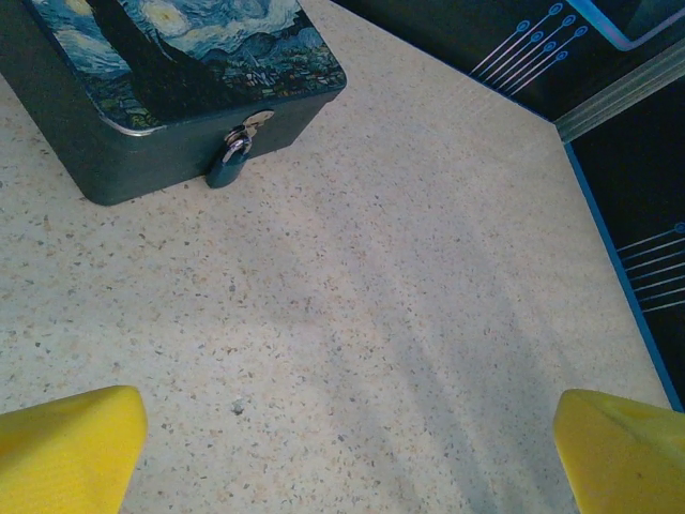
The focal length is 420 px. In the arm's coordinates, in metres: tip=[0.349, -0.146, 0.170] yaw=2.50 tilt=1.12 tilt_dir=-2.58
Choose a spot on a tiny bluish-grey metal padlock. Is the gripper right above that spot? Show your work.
Tiny bluish-grey metal padlock: at (227, 163)
Spot straight below the gripper: (158, 453)
Offset right in the image ~ -0.002 m
Offset up in the image ~ 0.166 m
Image right, in the arm's axes = (cos(yaw), sin(yaw)) = (cos(2.50), sin(2.50)) = (-0.801, 0.598)
Image up, in the arm's axes = (-sin(yaw), cos(yaw)) = (-0.598, -0.801)
Move = offset right * image right + offset up * image up = -0.002 * (-0.801, 0.598) + 0.166 * (-0.598, -0.801) = (-0.098, -0.134) m
New position = tip + move = (0.349, -0.146) + (-0.098, -0.134) = (0.251, -0.280) m
Distance to move = sqrt((-0.098)**2 + (-0.134)**2) = 0.166 m
Lined up (within 0.02 m)? 0.166 >= 0.02, so no
